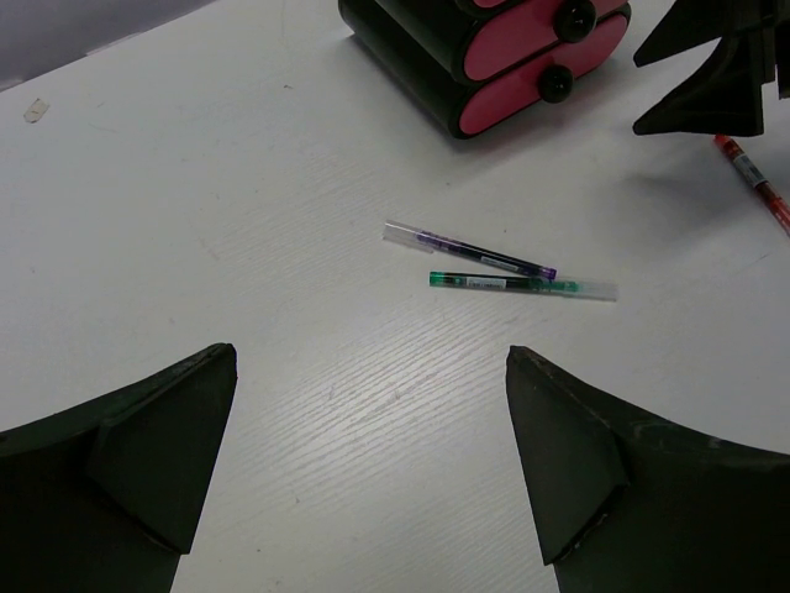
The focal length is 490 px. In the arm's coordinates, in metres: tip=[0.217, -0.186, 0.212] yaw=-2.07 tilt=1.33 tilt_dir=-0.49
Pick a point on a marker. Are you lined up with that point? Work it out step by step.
Marker: at (407, 235)
Going straight down, the gripper lands at: (392, 454)
Offset right in the picture ≈ 0.014 m
Offset up in the picture ≈ 0.171 m
Picture right, in the arm's axes = (cos(yaw), sin(yaw)) = (cos(-2.07), sin(-2.07)) = (-0.479, -0.878)
Picture up, in the arm's axes = (-sin(yaw), cos(yaw)) = (0.878, -0.479)
Move = offset right * picture right + offset up * picture up = 0.014 * (-0.479, -0.878) + 0.171 * (0.878, -0.479) = (0.143, -0.094) m
Goal = tip + move = (0.217, -0.186) + (0.143, -0.094) = (0.360, -0.280) m
Distance to move = sqrt(0.143^2 + (-0.094)^2) = 0.171 m
Lined up (within 0.02 m)? 0.171 >= 0.02, so no
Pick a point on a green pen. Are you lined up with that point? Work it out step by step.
Green pen: at (563, 287)
Going straight down, the gripper lands at: (392, 454)
Offset right in the picture ≈ 0.132 m
Offset up in the picture ≈ 0.121 m
Picture right, in the arm's axes = (cos(yaw), sin(yaw)) = (cos(-2.07), sin(-2.07)) = (-0.479, -0.878)
Picture up, in the arm's axes = (-sin(yaw), cos(yaw)) = (0.878, -0.479)
Move = offset right * picture right + offset up * picture up = 0.132 * (-0.479, -0.878) + 0.121 * (0.878, -0.479) = (0.043, -0.174) m
Goal = tip + move = (0.217, -0.186) + (0.043, -0.174) = (0.260, -0.360) m
Distance to move = sqrt(0.043^2 + (-0.174)^2) = 0.179 m
Lined up (within 0.02 m)? 0.179 >= 0.02, so no
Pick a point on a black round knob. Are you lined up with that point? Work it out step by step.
Black round knob: at (565, 21)
Going straight down, the gripper lands at: (392, 454)
Offset right in the picture ≈ 0.134 m
Offset up in the picture ≈ 0.289 m
Picture right, in the arm's axes = (cos(yaw), sin(yaw)) = (cos(-2.07), sin(-2.07)) = (-0.479, -0.878)
Picture up, in the arm's axes = (-sin(yaw), cos(yaw)) = (0.878, -0.479)
Move = offset right * picture right + offset up * picture up = 0.134 * (-0.479, -0.878) + 0.289 * (0.878, -0.479) = (0.190, -0.256) m
Goal = tip + move = (0.217, -0.186) + (0.190, -0.256) = (0.407, -0.442) m
Distance to move = sqrt(0.190^2 + (-0.256)^2) = 0.319 m
Lined up (within 0.02 m)? 0.319 >= 0.02, so no
